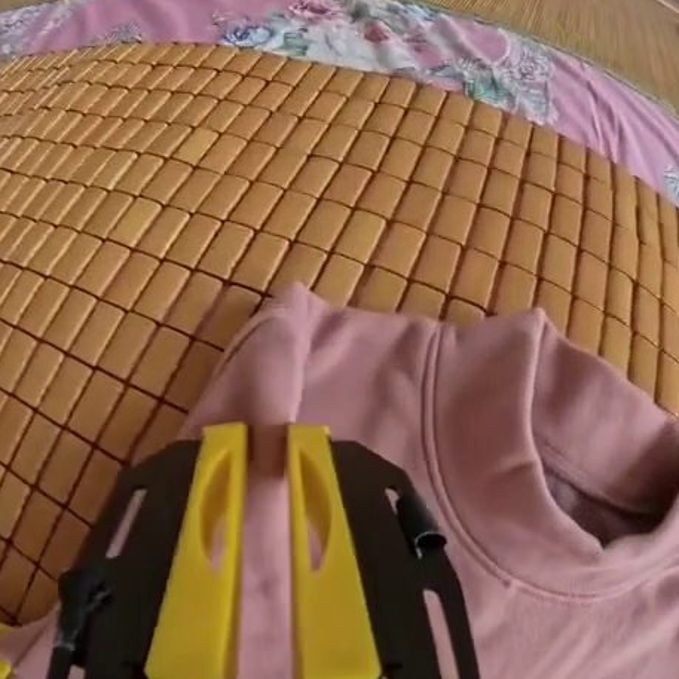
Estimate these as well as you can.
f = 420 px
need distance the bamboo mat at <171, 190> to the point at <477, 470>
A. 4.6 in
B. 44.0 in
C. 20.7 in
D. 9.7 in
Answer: D
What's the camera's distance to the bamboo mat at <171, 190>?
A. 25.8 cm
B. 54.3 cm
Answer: A
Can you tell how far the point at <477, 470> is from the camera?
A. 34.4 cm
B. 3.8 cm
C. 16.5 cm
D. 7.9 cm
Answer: C
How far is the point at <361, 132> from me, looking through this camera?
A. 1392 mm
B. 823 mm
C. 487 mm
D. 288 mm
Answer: D
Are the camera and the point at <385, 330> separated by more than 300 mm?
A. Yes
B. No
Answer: B
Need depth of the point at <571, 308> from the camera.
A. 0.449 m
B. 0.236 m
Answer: B
